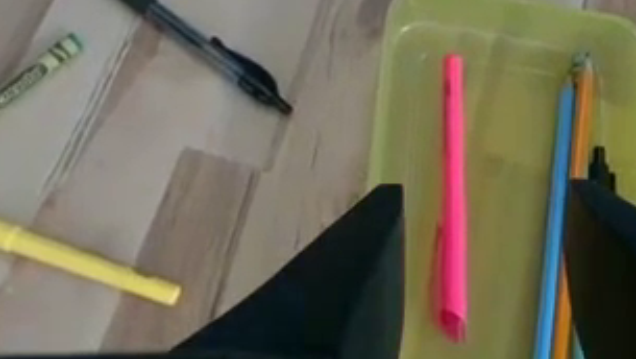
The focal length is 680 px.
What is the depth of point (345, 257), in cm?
7.7
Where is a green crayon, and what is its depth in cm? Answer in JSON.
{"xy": [1, 101], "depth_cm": 31.1}
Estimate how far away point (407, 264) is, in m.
0.318
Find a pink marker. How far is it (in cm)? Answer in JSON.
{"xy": [449, 197], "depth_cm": 32.0}
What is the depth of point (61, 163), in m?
0.310
